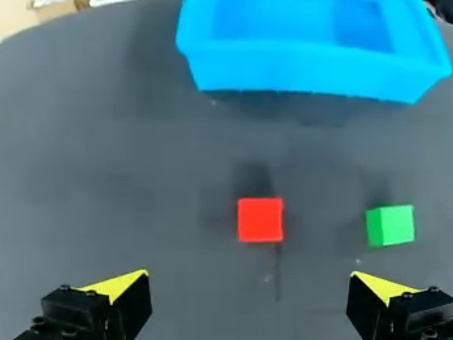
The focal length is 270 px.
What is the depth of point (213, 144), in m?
0.232
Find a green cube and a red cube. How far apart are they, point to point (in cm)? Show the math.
Green cube: pixel (388, 225), depth ≈ 18.9 cm
Red cube: pixel (260, 218), depth ≈ 19.0 cm
Offset in the image plane ≈ 10.0 cm
Depth offset = 19.0 − 18.9 = 0.1 cm
Total distance = √(offset in the image plane² + depth offset²) = √(10.0² + 0.1²) = 10.0 cm
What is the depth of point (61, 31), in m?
0.267
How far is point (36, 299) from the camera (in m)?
0.192
